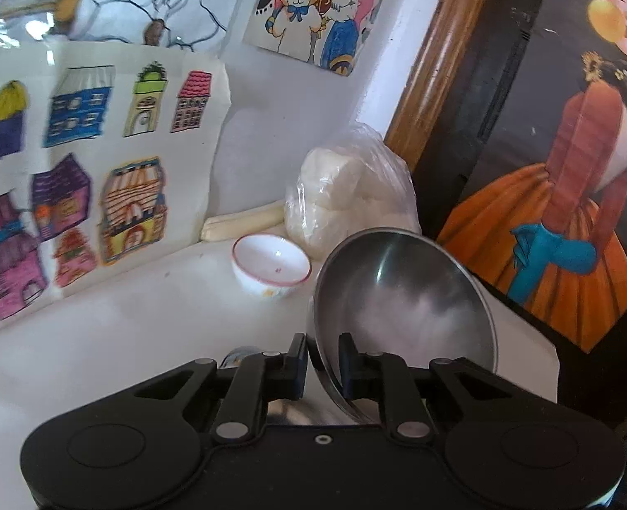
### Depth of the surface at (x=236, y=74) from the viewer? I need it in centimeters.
The surface at (x=236, y=74) lies at roughly 27.7 centimeters from the camera.

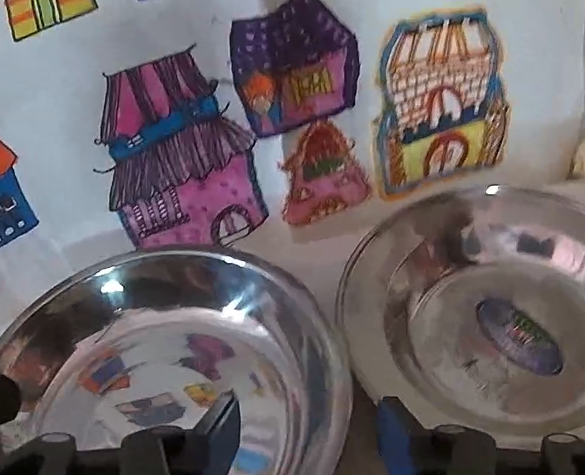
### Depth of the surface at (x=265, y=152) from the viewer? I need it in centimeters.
The surface at (x=265, y=152) lies at roughly 24.9 centimeters from the camera.

